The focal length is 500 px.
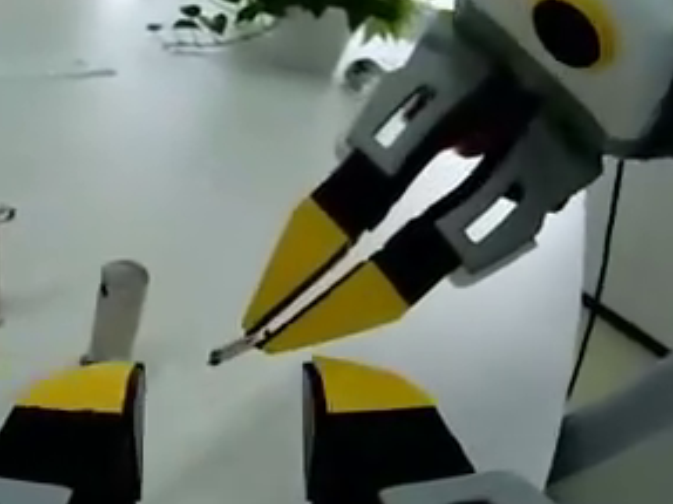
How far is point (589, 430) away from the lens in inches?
11.50

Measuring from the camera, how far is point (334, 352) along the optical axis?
0.291 metres

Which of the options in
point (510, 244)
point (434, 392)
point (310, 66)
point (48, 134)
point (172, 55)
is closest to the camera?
point (510, 244)

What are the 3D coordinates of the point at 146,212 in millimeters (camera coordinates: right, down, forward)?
(-132, -26, 329)

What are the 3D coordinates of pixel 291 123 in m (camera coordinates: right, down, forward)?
(-0.053, -0.158, 0.594)

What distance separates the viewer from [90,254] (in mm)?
269

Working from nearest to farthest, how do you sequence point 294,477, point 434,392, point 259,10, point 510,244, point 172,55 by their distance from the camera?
1. point 510,244
2. point 294,477
3. point 434,392
4. point 172,55
5. point 259,10

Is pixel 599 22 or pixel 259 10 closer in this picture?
pixel 599 22

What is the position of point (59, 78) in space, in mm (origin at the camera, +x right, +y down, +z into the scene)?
(-296, -183, 452)

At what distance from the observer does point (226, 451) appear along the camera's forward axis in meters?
0.208

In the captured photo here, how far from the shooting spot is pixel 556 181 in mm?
157

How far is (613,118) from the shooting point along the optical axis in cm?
12.2

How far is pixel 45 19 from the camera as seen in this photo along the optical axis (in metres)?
0.619

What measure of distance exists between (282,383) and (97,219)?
16.2cm

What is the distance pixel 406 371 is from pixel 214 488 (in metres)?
0.145

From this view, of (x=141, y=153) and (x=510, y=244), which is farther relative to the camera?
(x=141, y=153)

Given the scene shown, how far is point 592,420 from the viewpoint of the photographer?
0.294m

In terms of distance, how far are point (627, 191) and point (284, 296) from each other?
7.867 feet

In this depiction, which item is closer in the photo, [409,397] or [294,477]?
[409,397]

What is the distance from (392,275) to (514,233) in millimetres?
43

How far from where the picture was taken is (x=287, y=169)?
0.476 metres

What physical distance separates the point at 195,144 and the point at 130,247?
0.609 ft

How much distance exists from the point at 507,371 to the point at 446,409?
77mm
